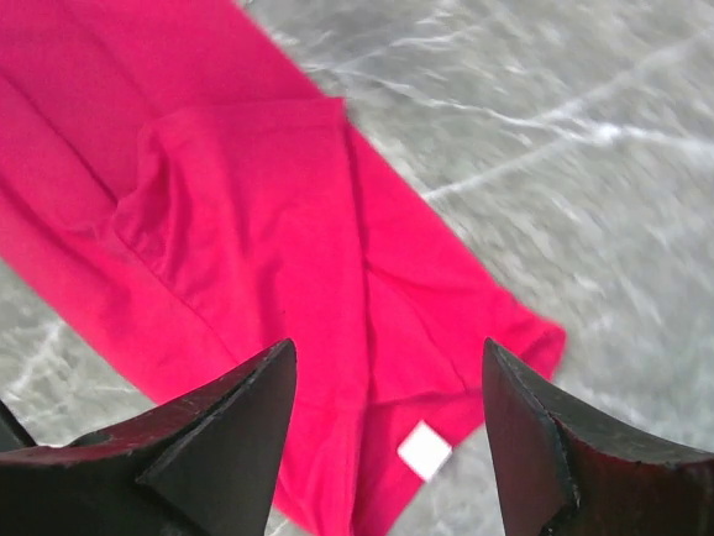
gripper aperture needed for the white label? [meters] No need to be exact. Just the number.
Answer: 0.03
